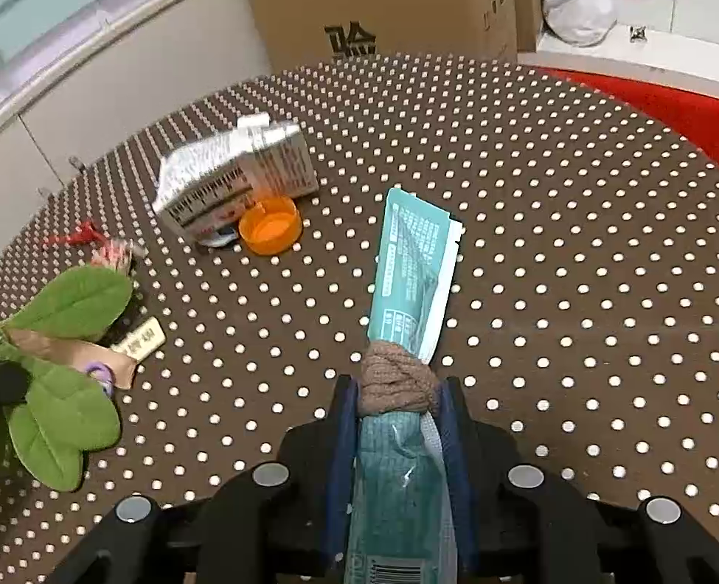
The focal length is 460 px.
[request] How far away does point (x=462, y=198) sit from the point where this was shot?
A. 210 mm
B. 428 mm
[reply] A. 210 mm
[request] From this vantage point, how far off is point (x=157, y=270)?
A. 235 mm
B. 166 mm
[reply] A. 235 mm
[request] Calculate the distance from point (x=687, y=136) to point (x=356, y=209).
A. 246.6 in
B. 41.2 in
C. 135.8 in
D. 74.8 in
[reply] B. 41.2 in
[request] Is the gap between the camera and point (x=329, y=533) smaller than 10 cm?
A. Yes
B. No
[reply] A. Yes
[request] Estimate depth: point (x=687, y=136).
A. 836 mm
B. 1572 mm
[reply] A. 836 mm
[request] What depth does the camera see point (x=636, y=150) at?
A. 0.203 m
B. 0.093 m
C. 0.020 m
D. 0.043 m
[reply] A. 0.203 m
